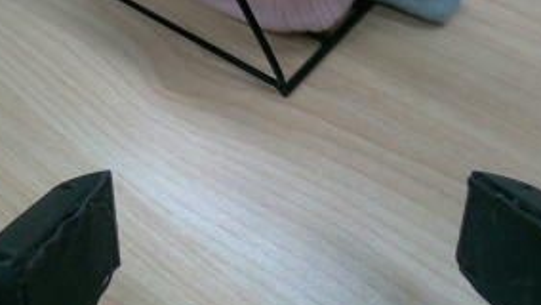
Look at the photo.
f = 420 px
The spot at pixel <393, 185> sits 157 millimetres from the camera.
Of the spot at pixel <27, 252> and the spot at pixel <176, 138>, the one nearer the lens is the spot at pixel <27, 252>.
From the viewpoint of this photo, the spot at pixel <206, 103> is 187 millimetres away.
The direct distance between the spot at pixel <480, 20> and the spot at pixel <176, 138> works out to 149 millimetres.
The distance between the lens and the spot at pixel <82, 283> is 76 millimetres.
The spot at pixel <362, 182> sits 159 millimetres from the camera.
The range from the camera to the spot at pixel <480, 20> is 195 millimetres.
